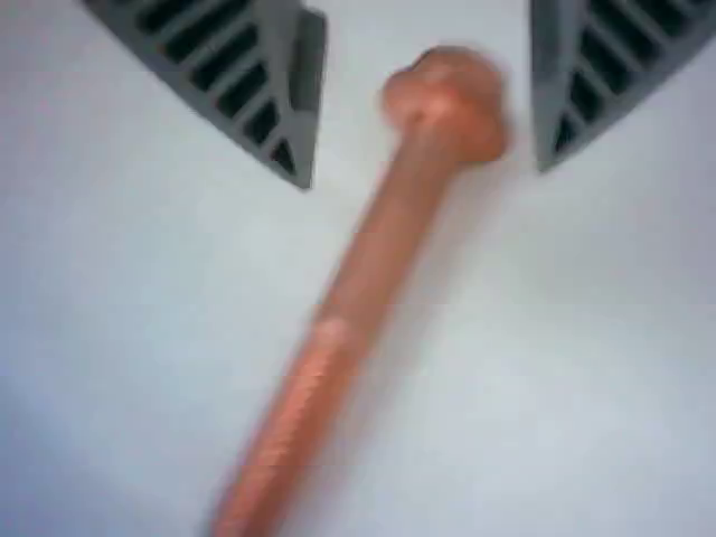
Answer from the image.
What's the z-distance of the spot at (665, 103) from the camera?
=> 5.7 in
